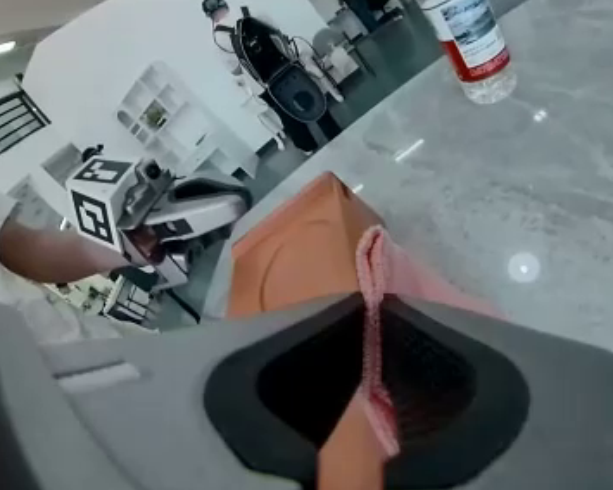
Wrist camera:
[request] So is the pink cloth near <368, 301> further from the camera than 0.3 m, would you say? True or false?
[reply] False.
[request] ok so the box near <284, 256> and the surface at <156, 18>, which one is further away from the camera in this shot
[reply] The surface at <156, 18>.
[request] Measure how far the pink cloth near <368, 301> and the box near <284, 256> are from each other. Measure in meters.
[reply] 0.119 m.
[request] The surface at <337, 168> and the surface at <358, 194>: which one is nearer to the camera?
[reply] The surface at <358, 194>.
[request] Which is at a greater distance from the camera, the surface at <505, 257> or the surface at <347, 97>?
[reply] The surface at <347, 97>.
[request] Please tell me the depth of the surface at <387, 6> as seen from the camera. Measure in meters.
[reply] 3.097 m.
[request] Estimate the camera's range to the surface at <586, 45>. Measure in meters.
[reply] 0.122 m.
